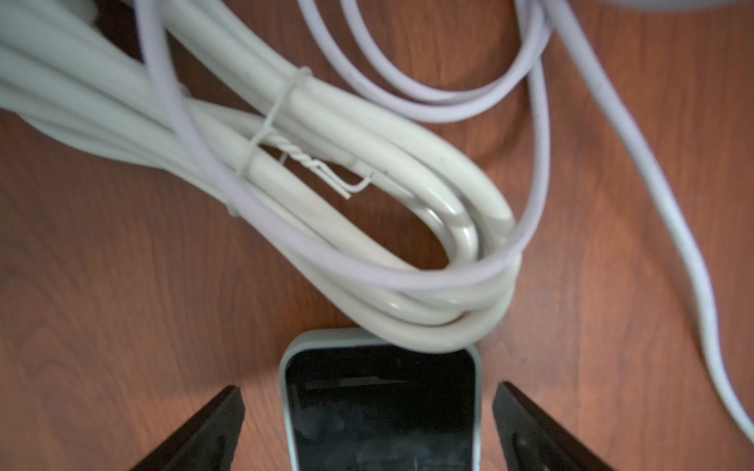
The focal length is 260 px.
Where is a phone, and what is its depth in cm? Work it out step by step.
Location: (381, 406)
Edges: (282, 399), (480, 399)
Size in pixels = 480 - 282 = 198 px
Physical size: about 7.8 cm
Depth = focal length * physical size / size in pixels = 260 * 7.8 / 198 = 10.2 cm
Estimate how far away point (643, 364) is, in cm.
10.7
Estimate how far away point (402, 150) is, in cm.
7.4
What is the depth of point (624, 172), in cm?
9.2
